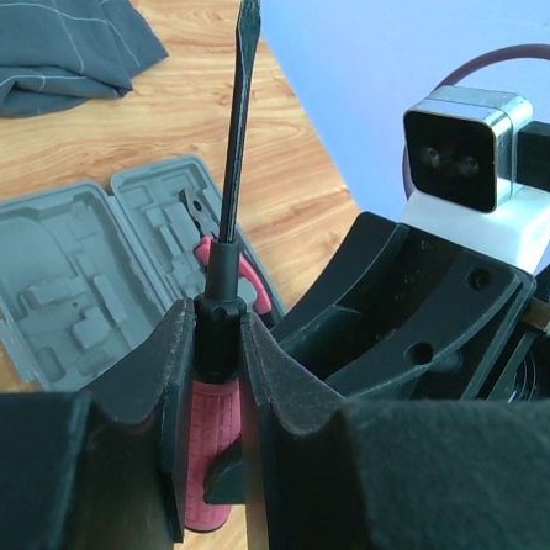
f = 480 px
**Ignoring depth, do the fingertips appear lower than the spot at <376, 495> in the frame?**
No.

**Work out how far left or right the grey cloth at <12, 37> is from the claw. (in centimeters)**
17.7 cm to the left to line up with the grey cloth at <12, 37>.

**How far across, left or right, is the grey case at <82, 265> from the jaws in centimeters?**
Just about 11.1 cm to the left.

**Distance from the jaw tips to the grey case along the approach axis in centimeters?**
It's 15.5 cm.

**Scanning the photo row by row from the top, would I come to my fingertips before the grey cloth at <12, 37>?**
No.

